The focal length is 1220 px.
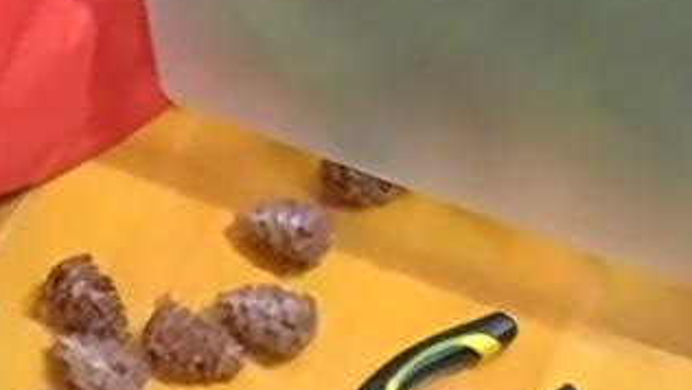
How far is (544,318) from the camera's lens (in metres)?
0.45

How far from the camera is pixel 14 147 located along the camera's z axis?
0.42 meters

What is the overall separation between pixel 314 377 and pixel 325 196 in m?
0.07

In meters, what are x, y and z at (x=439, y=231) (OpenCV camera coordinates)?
(0.034, 0.013, 0.444)

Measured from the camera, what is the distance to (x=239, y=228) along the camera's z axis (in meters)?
0.45

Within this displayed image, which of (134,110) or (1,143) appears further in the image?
(134,110)

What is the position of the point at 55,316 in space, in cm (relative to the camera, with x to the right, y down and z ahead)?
(-10.3, 4.3, 43.2)

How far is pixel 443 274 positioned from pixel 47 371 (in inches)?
5.78

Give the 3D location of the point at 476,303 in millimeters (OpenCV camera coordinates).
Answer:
(47, 39, 445)

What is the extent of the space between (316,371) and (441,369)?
49mm

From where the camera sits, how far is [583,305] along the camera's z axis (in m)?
0.44

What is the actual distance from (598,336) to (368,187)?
9.9 centimetres

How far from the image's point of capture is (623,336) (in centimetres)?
44.0

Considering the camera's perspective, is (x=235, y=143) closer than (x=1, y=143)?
No

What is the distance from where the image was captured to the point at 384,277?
44.8 centimetres

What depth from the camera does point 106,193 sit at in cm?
46.9

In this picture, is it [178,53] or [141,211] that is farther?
[141,211]

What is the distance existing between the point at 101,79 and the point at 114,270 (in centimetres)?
7.4

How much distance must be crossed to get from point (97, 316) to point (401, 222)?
0.11 metres

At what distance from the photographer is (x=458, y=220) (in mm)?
439

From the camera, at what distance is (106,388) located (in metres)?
0.40
